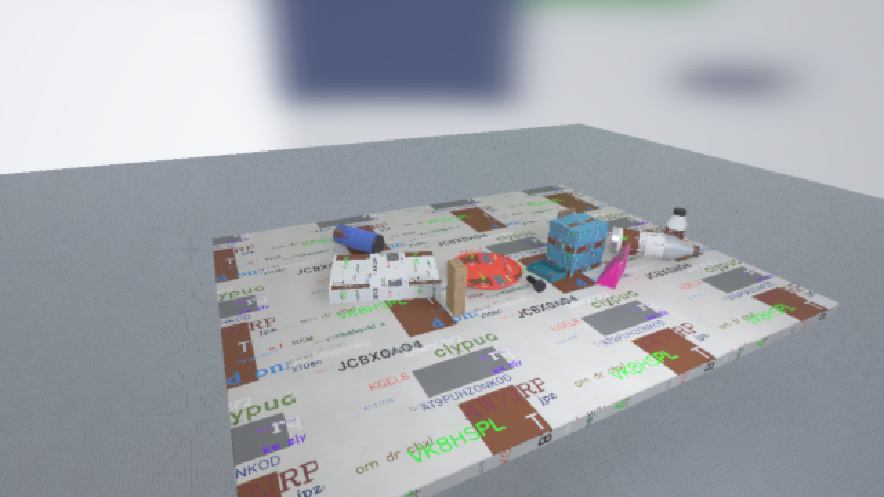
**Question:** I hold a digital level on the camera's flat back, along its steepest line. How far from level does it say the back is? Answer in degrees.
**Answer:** 64 degrees.

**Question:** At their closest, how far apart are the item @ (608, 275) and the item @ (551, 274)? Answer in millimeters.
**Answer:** 66 mm.

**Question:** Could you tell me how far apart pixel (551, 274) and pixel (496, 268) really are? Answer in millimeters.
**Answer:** 131 mm.

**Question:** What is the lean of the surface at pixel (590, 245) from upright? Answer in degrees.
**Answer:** 0 degrees.

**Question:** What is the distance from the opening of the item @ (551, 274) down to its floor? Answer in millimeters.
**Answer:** 13 mm.

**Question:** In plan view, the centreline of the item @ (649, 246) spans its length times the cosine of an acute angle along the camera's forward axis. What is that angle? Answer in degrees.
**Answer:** 72 degrees.

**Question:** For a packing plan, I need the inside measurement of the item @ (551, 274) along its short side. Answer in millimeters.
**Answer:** 50 mm.

